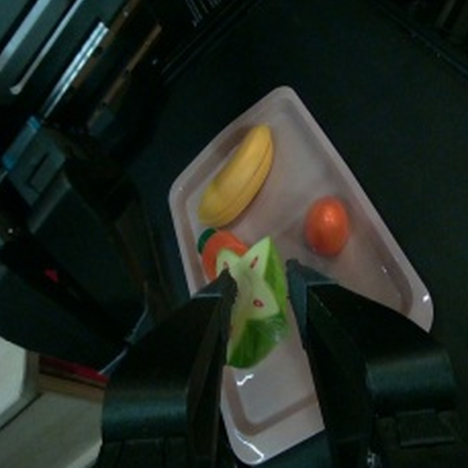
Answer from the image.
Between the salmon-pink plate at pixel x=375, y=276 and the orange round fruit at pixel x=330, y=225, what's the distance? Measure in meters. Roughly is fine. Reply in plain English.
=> The Euclidean distance from the salmon-pink plate at pixel x=375, y=276 to the orange round fruit at pixel x=330, y=225 measures 0.04 m.
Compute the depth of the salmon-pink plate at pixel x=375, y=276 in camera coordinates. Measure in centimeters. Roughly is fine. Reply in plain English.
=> The camera is separated from the salmon-pink plate at pixel x=375, y=276 by 22 cm.
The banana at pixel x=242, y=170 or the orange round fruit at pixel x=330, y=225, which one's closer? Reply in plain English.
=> Checking the orange round fruit at pixel x=330, y=225 against the banana at pixel x=242, y=170, the one with less depth is the orange round fruit.
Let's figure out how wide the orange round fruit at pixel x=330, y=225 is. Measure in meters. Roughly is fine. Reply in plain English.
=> From the image, the width of the orange round fruit at pixel x=330, y=225 is estimated at 0.03 m.
